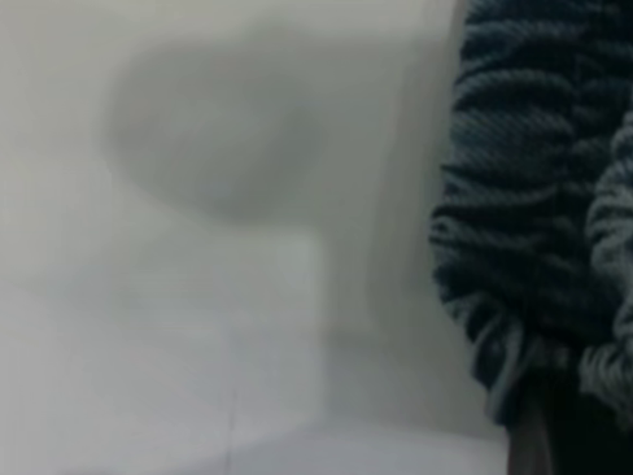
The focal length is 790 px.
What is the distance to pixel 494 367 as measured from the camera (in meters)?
0.112

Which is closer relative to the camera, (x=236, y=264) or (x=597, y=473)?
(x=597, y=473)

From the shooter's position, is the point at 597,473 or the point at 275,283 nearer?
the point at 597,473

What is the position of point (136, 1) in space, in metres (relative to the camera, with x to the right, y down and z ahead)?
(-0.028, -0.036, 0.124)

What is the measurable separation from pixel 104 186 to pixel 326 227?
0.036 metres

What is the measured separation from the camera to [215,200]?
0.126 meters

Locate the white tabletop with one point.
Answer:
[75,322]

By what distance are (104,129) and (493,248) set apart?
2.47 inches

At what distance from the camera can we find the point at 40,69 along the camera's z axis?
12.5cm

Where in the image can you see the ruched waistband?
(567,192)

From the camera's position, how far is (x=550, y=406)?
11.2 centimetres

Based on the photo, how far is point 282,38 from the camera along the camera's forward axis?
124mm

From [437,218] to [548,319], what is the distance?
0.069 feet

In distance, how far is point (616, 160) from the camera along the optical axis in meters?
0.103

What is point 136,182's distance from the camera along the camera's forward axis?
0.414ft

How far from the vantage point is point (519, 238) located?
0.111 meters

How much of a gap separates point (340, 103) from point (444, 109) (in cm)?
1.6

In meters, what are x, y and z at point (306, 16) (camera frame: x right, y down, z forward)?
(-0.002, -0.034, 0.123)
